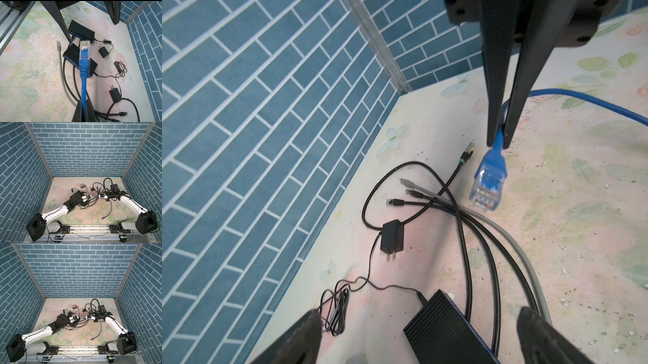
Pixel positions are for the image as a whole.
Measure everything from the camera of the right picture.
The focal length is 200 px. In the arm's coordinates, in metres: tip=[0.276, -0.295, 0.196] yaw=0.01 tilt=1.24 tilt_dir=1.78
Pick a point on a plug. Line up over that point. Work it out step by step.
Plug: pixel (489, 179)
Going straight down, the gripper lands at: (505, 357)
Offset right in the picture ≈ 0.050 m (measured parallel to the ground, though from here the point appears left of the landing spot)
Offset up in the picture ≈ 0.043 m
Picture right, in the arm's axes = (cos(yaw), sin(yaw)) = (cos(0.01), sin(0.01)) = (1.000, 0.010)
Picture up, in the arm's axes = (-sin(yaw), cos(yaw)) = (-0.010, 1.000)
Move = offset right × picture right + offset up × picture up = 0.050 × (1.000, 0.010) + 0.043 × (-0.010, 1.000) = (0.050, 0.043) m
Target = tip + move = (0.276, -0.295) + (0.050, 0.043) = (0.326, -0.252) m
Length of the move = √(0.050² + 0.043²) = 0.066 m
Lined up before the move (within 0.02 m)? 0.066 ≥ 0.02, so no
